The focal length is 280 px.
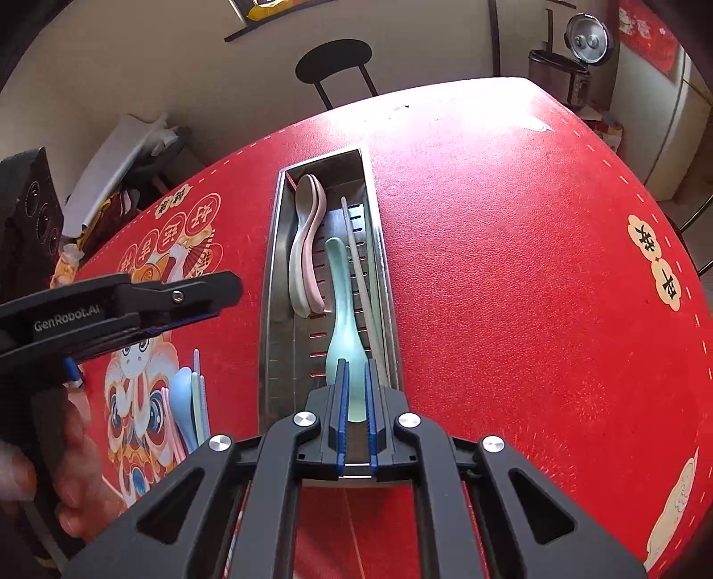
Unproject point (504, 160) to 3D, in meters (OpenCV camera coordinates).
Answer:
(0.168, -0.152, 0.246)

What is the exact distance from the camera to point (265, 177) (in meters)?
0.342

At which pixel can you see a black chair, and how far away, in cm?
[334, 63], 60.4 cm

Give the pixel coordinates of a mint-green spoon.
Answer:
[341,321]

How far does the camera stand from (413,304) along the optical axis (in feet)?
0.693

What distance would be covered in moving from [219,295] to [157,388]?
23.1 cm

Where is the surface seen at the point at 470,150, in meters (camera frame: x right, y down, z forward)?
(0.134, -0.169, 0.264)

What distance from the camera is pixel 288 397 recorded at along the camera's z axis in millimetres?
193

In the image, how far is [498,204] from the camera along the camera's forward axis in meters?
0.226

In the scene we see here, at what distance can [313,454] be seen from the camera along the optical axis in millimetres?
69

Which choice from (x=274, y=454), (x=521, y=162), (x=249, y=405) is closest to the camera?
(x=274, y=454)

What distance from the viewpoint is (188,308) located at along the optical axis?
11.3 centimetres

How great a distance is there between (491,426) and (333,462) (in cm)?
14.2

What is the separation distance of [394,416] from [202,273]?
0.299 meters

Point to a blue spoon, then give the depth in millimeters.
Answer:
(182, 397), 213 millimeters

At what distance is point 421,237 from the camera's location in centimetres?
23.4

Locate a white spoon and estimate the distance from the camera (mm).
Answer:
(297, 250), 234 mm

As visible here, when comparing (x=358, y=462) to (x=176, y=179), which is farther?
(x=176, y=179)

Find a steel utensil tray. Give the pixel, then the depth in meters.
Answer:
(272, 267), 0.212 meters

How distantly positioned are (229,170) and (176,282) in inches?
14.25

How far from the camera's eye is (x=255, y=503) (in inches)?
1.82

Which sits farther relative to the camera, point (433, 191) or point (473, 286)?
point (433, 191)
